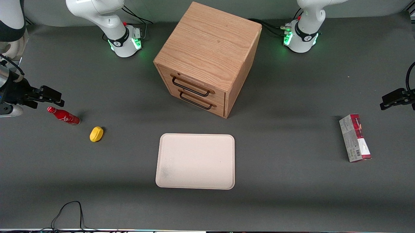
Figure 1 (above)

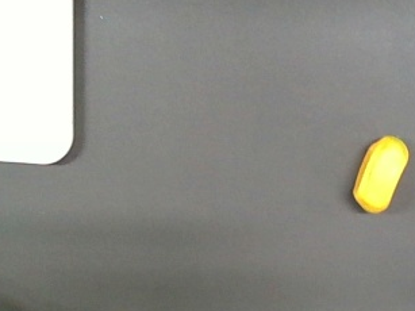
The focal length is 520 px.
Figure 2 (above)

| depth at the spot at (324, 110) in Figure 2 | 0.550 m |
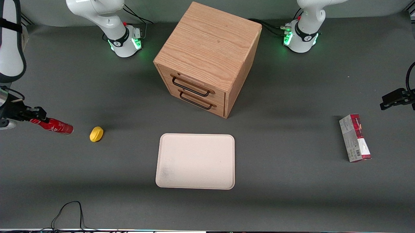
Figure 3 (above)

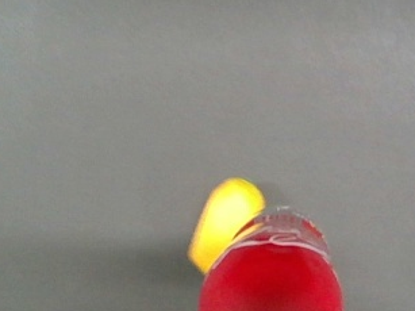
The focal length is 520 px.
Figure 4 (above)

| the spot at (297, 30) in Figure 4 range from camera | 0.422 m |
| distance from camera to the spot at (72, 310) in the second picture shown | 0.633 m |
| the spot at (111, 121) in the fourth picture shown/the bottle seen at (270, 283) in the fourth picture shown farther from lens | the spot at (111, 121) in the fourth picture shown |
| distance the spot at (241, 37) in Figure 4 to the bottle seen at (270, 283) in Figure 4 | 0.313 m |
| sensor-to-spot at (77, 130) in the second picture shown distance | 0.601 m |
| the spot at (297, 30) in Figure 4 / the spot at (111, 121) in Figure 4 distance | 0.173 m |
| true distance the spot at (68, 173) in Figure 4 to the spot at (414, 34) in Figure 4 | 0.312 m |
